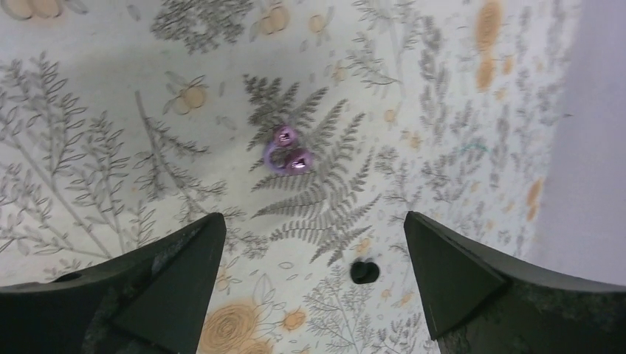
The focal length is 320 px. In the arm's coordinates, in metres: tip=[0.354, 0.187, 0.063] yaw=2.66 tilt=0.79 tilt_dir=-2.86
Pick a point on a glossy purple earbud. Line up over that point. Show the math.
Glossy purple earbud: at (298, 160)
Going straight down, the gripper lands at: (260, 184)
Gap right in the image ~ 0.019 m
Gap up in the image ~ 0.015 m
Image right, in the arm's axes = (cos(yaw), sin(yaw)) = (cos(2.66), sin(2.66)) = (-0.886, 0.463)
Image up, in the arm's axes = (-sin(yaw), cos(yaw)) = (-0.463, -0.886)
Move = gap right * image right + gap up * image up = 0.019 * (-0.886, 0.463) + 0.015 * (-0.463, -0.886) = (-0.024, -0.004) m
New position = tip + move = (0.354, 0.187) + (-0.024, -0.004) = (0.330, 0.183) m
Length of the move = sqrt((-0.024)**2 + (-0.004)**2) = 0.024 m
Lined up to begin with (within 0.02 m)? 0.024 >= 0.02, so no
